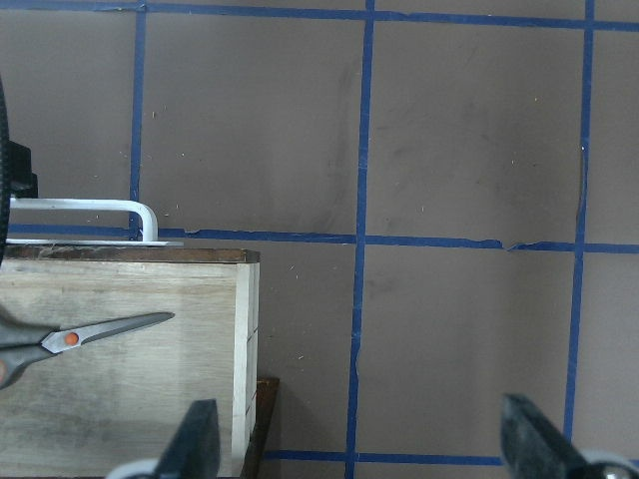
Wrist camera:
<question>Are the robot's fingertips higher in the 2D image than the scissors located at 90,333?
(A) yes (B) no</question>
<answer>(B) no</answer>
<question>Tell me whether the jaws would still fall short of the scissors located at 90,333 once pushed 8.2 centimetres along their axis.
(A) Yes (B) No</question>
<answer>(A) Yes</answer>
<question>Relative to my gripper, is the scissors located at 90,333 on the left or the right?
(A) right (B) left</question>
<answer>(B) left</answer>
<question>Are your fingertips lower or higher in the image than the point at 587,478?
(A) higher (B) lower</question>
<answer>(A) higher</answer>
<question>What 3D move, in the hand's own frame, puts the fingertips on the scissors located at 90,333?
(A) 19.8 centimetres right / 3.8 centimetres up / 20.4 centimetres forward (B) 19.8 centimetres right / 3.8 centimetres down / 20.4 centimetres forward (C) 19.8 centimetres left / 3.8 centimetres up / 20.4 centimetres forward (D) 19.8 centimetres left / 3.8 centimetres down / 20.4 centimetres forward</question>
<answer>(D) 19.8 centimetres left / 3.8 centimetres down / 20.4 centimetres forward</answer>
